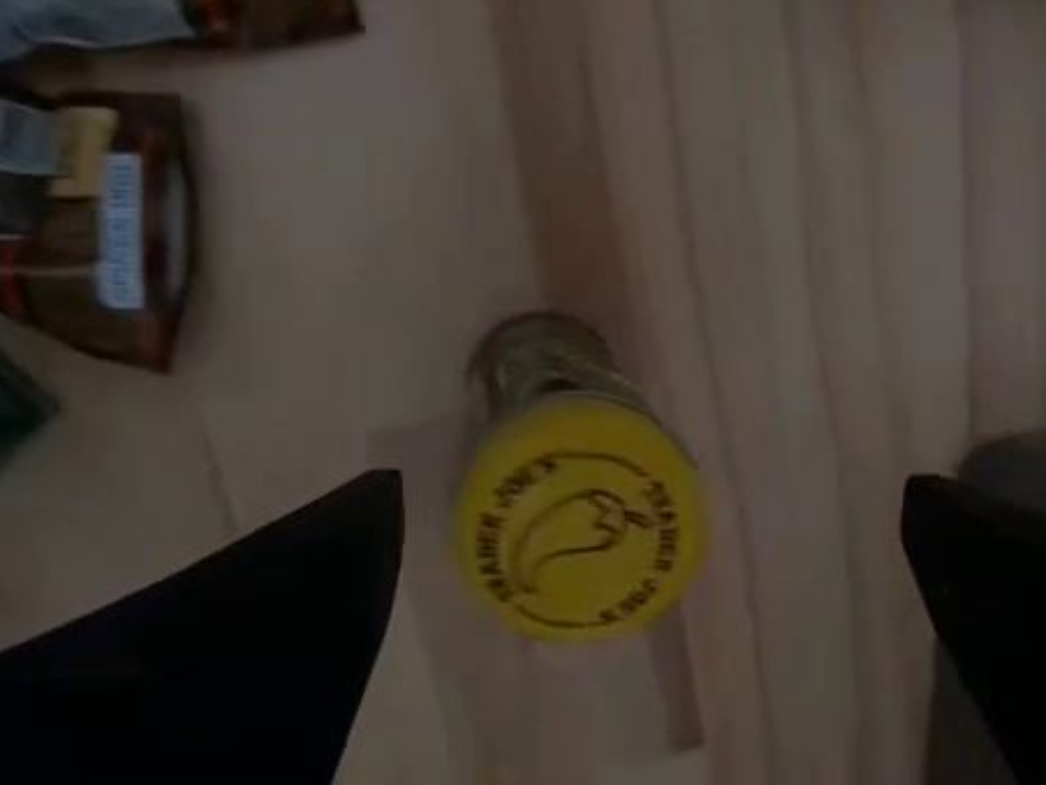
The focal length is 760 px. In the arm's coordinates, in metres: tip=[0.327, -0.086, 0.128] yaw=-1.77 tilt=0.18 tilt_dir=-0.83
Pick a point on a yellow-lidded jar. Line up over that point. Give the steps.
Yellow-lidded jar: at (577, 519)
Going straight down, the gripper lands at: (642, 455)
Offset right in the image ≈ -0.011 m
Offset up in the image ≈ -0.011 m
Image right, in the arm's axes = (cos(yaw), sin(yaw)) = (cos(-1.77), sin(-1.77)) = (-0.198, -0.980)
Image up, in the arm's axes = (-sin(yaw), cos(yaw)) = (0.980, -0.198)
Move = offset right × image right + offset up × image up = -0.011 × (-0.198, -0.980) + (-0.011) × (0.980, -0.198) = (-0.009, 0.013) m
Target = tip + move = (0.327, -0.086) + (-0.009, 0.013) = (0.318, -0.073) m
Length of the move = √((-0.009)² + 0.013²) = 0.016 m
Lined up to begin with (within 0.02 m)? 0.016 < 0.02, so yes
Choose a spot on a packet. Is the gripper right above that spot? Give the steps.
Packet: at (79, 207)
Going straight down, the gripper lands at: (642, 455)
Offset right in the image ≈ -0.133 m
Offset up in the image ≈ 0.041 m
Image right, in the arm's axes = (cos(yaw), sin(yaw)) = (cos(-1.77), sin(-1.77)) = (-0.198, -0.980)
Image up, in the arm's axes = (-sin(yaw), cos(yaw)) = (0.980, -0.198)
Move = offset right × image right + offset up × image up = -0.133 × (-0.198, -0.980) + 0.041 × (0.980, -0.198) = (0.067, 0.122) m
Target = tip + move = (0.327, -0.086) + (0.067, 0.122) = (0.394, 0.036) m
Length of the move = √(0.067² + 0.122²) = 0.139 m
Lined up (within 0.02 m)? 0.139 ≥ 0.02, so no
